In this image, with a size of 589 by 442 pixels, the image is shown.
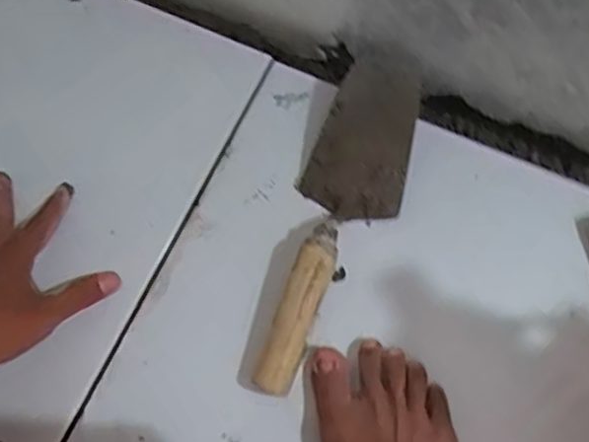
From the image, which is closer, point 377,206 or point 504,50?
point 504,50

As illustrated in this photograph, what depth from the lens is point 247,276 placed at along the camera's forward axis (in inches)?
23.27

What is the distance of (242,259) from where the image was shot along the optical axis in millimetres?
589

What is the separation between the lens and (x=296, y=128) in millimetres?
616

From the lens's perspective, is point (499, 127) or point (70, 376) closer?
point (70, 376)

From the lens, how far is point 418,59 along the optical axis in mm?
584

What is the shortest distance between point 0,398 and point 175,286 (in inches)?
6.13

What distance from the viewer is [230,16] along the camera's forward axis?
64.4 cm

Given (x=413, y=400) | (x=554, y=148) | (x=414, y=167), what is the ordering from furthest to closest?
(x=554, y=148)
(x=414, y=167)
(x=413, y=400)

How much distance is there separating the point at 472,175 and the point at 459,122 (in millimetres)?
102

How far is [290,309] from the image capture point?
52.7cm

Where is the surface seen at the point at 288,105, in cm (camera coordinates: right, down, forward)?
(-0.5, -10.9, 62.5)

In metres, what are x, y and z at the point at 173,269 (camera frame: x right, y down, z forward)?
(-0.105, 0.042, 0.585)

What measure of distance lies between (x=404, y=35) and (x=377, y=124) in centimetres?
8.0

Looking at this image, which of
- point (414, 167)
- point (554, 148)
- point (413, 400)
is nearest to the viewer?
point (413, 400)

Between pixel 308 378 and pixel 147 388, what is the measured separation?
0.137m

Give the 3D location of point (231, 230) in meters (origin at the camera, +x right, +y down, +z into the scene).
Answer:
(-0.056, 0.008, 0.597)

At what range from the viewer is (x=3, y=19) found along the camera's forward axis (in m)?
0.668

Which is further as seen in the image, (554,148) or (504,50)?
(554,148)

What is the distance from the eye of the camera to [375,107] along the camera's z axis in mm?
568

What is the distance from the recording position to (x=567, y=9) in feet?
1.470

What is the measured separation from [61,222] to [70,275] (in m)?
0.051
